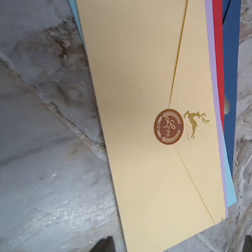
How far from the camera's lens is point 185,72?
19.0 centimetres

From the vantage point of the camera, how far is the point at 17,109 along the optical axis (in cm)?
15.7

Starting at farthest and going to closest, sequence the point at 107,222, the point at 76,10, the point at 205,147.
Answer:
the point at 205,147, the point at 107,222, the point at 76,10

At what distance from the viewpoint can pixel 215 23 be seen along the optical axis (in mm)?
195

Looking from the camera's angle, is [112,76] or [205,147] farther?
[205,147]

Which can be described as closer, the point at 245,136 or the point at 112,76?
the point at 112,76

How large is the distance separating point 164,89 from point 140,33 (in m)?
0.049

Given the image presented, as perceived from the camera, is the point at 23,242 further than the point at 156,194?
No

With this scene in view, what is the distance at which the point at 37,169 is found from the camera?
0.163 meters

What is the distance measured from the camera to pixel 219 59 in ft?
0.657

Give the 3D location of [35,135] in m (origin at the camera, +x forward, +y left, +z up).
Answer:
(0.161, 0.058, -0.006)

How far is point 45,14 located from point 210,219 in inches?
9.21

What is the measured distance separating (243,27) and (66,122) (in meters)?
0.205

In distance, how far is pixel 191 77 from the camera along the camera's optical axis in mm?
193

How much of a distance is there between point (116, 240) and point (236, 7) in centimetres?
24.9

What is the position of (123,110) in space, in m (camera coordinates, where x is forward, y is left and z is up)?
(0.176, 0.000, 0.012)

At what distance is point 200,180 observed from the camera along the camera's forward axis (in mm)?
207

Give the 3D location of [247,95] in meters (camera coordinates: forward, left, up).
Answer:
(0.219, -0.146, 0.035)

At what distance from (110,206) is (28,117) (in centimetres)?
8.9

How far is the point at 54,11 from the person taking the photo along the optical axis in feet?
0.516

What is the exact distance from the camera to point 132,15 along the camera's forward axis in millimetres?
172

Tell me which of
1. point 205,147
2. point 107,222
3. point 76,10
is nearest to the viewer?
point 76,10

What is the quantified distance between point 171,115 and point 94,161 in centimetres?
7.7
